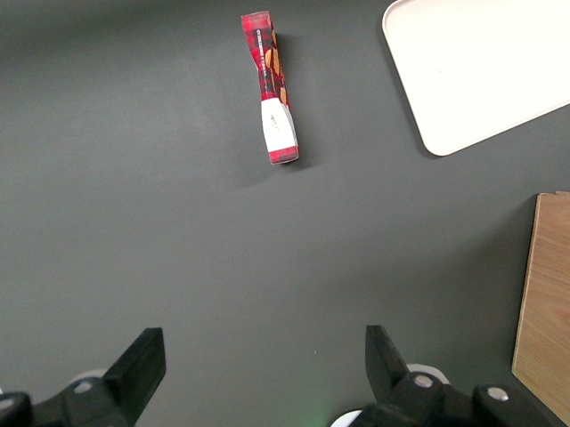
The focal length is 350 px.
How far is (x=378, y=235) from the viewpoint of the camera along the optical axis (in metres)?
0.623

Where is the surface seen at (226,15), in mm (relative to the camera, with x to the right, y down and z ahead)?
(-101, -338, 572)

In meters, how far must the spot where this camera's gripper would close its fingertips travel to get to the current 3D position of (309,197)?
0.461

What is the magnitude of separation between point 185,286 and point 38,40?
1.598 ft

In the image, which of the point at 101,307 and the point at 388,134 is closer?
the point at 388,134

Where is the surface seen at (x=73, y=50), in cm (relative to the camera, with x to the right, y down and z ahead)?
(-36.2, -28.4, 58.1)

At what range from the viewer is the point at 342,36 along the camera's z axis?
1.885ft

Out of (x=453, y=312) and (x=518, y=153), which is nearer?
(x=518, y=153)

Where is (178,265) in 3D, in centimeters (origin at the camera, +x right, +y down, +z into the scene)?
(-20.0, 8.7, 63.5)

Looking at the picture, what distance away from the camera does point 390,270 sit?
633 millimetres

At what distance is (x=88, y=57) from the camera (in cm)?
58.2

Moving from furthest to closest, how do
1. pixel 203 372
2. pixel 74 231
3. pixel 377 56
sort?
pixel 203 372, pixel 74 231, pixel 377 56

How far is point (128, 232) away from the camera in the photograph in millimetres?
627

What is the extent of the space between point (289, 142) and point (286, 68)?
162 millimetres

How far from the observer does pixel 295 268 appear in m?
0.633

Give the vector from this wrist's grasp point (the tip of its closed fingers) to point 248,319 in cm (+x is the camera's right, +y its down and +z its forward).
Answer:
(-6.2, 13.9, 48.6)

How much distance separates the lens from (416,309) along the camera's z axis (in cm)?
64.4

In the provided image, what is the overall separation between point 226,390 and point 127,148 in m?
0.495

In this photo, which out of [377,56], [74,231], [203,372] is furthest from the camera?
[203,372]

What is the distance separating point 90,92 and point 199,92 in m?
0.188

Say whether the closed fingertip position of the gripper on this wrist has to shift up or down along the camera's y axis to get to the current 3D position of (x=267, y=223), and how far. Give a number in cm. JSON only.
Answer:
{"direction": "up", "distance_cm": 4.2}

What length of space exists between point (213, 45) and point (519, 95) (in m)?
0.525

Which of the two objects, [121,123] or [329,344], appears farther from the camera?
[329,344]

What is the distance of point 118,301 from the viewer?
648mm

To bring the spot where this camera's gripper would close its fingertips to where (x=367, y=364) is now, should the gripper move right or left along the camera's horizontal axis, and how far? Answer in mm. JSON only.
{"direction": "right", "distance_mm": 45}

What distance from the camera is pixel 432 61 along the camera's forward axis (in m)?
0.575

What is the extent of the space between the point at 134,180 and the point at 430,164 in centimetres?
52.2
